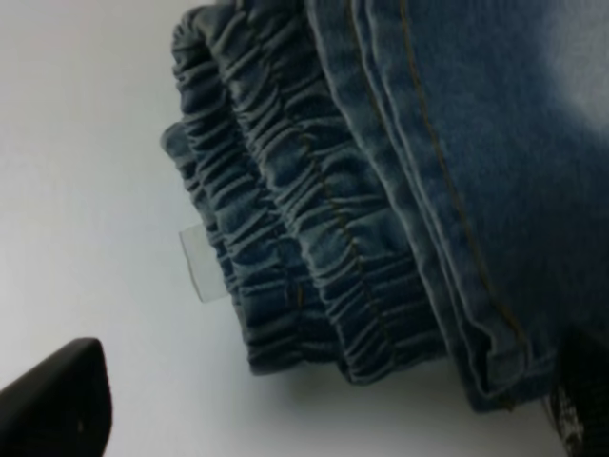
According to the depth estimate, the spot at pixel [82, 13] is 19.0 cm from the camera.
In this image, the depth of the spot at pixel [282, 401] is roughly 17.2 cm.
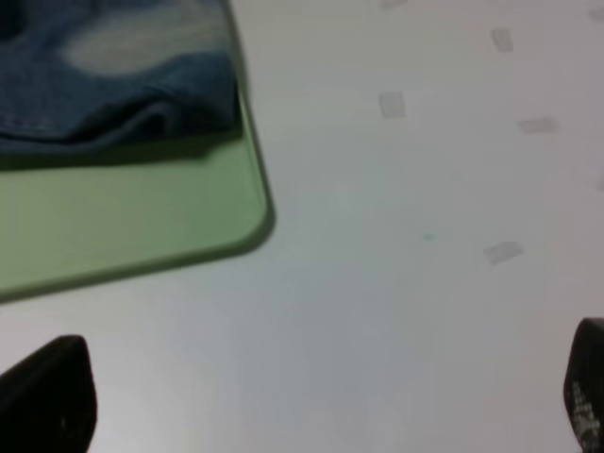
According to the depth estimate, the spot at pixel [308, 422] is 25.7 cm from the camera.
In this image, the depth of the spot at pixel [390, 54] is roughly 36.8 cm.
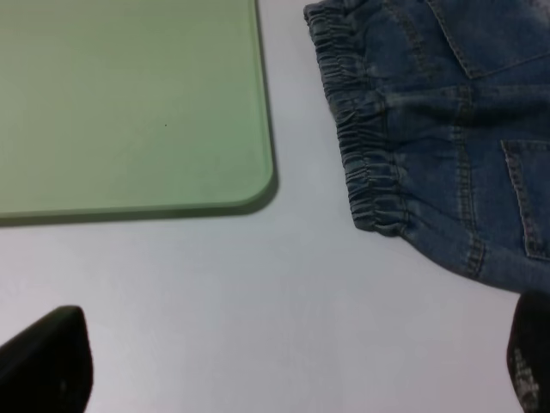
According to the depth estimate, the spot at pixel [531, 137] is 41.3 cm from the camera.
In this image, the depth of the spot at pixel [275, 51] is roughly 46.7 cm.
